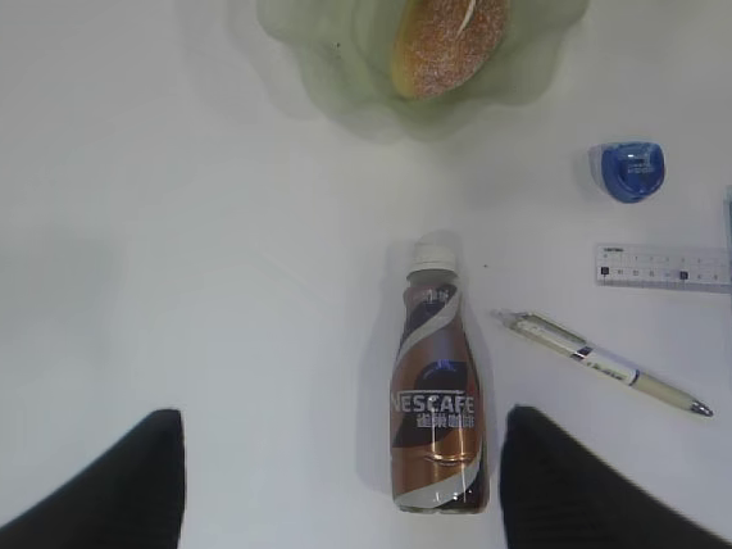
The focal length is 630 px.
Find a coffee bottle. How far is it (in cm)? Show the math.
Position in the image: (437, 413)
Endpoints: (434, 245), (440, 511)
Size in the image = √((440 − 434)² + (511 − 245)²) = 266 px
Physical size ≈ 16.3 cm
Distance = focal length × physical size ÷ size in the image = 630 × 16.3 ÷ 266 = 38.6 cm
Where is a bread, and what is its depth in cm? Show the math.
Position in the image: (449, 37)
Endpoints: (394, 49), (494, 49)
Size in the image = 494 − 394 = 100 px
Physical size ≈ 6.7 cm
Distance = focal length × physical size ÷ size in the image = 630 × 6.7 ÷ 100 = 42.2 cm
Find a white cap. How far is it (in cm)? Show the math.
Position in the image: (428, 255)
Endpoints: (414, 257), (454, 257)
Size in the image = 454 − 414 = 40 px
Physical size ≈ 2.6 cm
Distance = focal length × physical size ÷ size in the image = 630 × 2.6 ÷ 40 = 41.0 cm
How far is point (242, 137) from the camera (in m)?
0.463
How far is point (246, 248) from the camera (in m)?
0.449
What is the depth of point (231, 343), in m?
0.438
